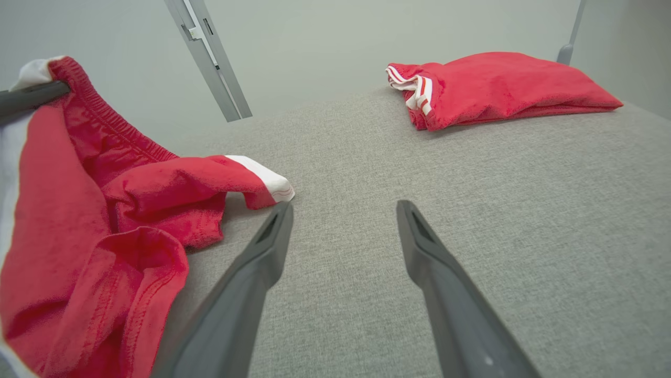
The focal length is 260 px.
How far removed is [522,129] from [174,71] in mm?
748

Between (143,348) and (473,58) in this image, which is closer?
(143,348)

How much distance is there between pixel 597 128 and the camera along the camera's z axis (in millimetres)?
232

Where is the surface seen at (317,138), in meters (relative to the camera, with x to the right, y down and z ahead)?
(-0.020, -0.056, 0.301)

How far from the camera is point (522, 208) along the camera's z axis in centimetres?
18.1

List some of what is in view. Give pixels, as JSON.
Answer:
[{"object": "garment", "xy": [78, 220]}]

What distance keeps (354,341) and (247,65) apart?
0.695m

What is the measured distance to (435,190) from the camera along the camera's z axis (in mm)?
207

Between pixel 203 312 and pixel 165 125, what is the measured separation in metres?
0.826

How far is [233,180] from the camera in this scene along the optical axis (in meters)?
0.195

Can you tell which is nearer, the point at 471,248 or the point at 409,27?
the point at 471,248

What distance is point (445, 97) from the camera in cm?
26.5

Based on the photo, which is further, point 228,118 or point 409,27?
point 228,118

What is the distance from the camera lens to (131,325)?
140 millimetres

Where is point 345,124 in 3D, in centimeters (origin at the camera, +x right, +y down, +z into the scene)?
(1.3, -7.7, 31.7)

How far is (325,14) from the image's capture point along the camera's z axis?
2.016ft

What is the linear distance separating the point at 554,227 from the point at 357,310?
14.0 centimetres

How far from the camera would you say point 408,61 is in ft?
2.303
